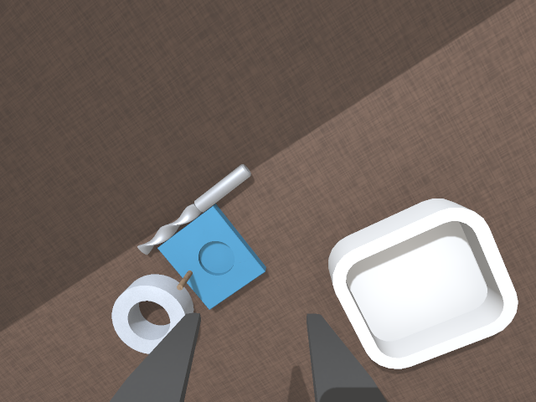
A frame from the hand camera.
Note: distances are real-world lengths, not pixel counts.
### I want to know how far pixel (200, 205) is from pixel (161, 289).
7 cm

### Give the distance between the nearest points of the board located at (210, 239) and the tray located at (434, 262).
5 cm

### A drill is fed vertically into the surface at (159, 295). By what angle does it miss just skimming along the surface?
90 degrees

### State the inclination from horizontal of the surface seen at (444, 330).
90 degrees

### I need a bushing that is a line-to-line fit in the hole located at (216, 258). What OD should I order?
3 cm

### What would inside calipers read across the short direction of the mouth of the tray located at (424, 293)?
8 cm

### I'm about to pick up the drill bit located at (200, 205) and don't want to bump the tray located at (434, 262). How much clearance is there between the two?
8 cm

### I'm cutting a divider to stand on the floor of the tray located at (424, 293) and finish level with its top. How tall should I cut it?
2 cm

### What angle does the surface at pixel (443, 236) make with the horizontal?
0 degrees

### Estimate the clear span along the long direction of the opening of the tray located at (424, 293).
9 cm

